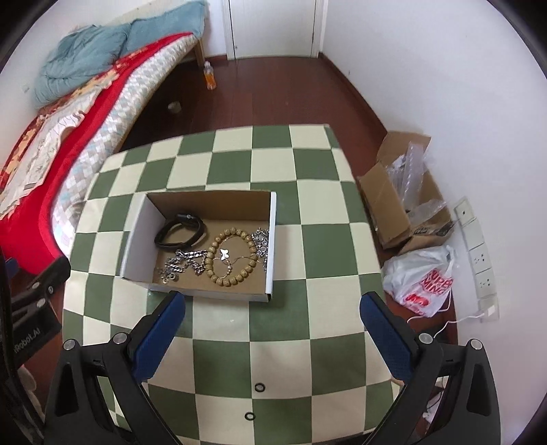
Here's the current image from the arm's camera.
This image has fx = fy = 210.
> distance from the spot at (x=267, y=57) to the spot at (x=152, y=289) in centimeters? Just the number.
231.0
> What depth does the camera see the spot at (x=297, y=66) at in centimeters? Just the number.
148.7
> Which is closest to the camera between the spot at (x=143, y=82) and the spot at (x=152, y=289)?
spot at (x=152, y=289)
